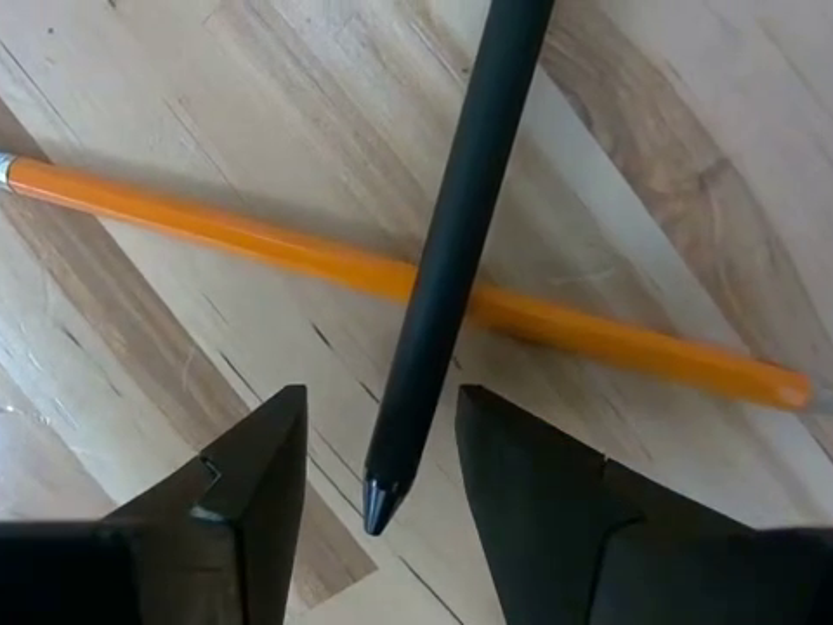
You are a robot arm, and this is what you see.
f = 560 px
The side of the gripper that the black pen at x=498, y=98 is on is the right.
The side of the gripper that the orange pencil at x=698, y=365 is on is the right.
